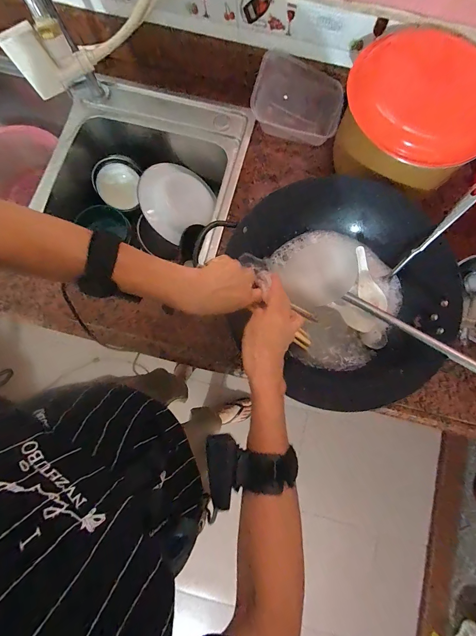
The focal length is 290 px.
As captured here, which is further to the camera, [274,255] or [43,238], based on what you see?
[274,255]

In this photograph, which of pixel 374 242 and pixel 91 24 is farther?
pixel 91 24

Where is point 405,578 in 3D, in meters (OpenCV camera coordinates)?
(0.646, 0.989, 1.113)

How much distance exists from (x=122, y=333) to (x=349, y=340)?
407 millimetres

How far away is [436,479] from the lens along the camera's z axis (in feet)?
3.84

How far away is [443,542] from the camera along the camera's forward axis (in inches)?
42.31

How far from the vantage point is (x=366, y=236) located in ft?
1.64

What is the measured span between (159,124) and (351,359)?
61.2 cm

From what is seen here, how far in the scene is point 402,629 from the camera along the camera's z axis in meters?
1.05

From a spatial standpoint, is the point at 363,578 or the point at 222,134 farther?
the point at 363,578

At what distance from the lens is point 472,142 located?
1.249 feet

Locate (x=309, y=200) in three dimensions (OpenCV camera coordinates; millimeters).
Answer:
(123, -202, 474)

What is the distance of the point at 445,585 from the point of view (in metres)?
1.01

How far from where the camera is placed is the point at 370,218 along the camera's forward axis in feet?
1.58

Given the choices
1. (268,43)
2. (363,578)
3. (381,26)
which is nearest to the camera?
(381,26)

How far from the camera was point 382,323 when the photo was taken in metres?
0.51

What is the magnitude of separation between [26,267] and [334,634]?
1.63m

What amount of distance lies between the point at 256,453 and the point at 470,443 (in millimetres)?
1277

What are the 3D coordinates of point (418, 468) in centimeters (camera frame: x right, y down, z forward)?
(79.8, 65.7, 125.2)

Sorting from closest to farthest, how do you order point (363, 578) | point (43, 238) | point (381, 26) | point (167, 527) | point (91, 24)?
point (43, 238) < point (167, 527) < point (381, 26) < point (91, 24) < point (363, 578)

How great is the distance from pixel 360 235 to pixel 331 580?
146.7cm

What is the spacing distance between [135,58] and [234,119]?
9.28 inches

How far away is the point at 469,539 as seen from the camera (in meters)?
1.02
